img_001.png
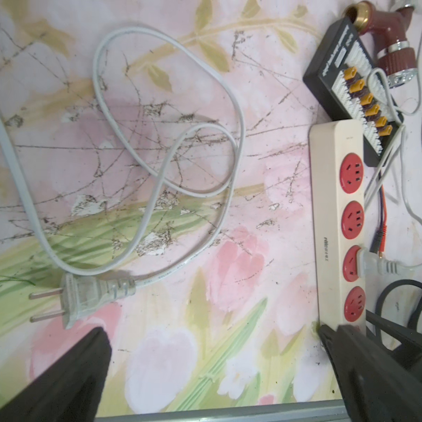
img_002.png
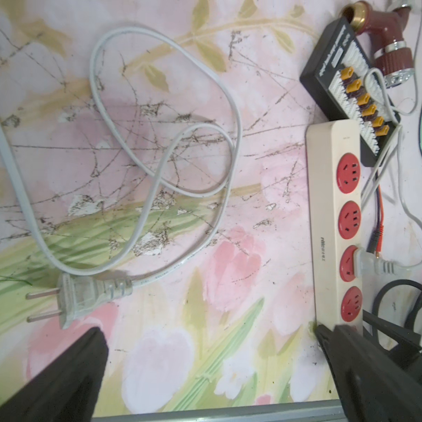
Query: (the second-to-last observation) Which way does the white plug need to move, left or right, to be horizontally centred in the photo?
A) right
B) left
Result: A)
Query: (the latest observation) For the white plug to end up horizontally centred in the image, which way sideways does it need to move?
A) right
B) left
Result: A)
